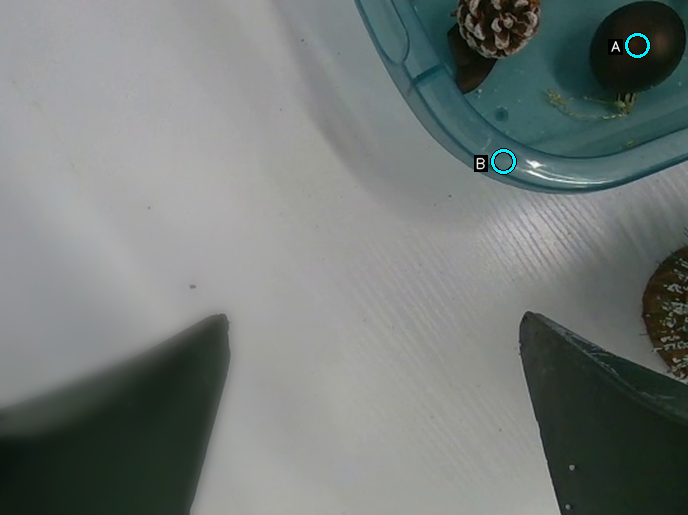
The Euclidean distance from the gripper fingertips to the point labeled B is ten centimetres.
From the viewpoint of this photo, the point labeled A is twenty-six centimetres away.
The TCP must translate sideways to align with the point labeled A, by fourteen centimetres right.
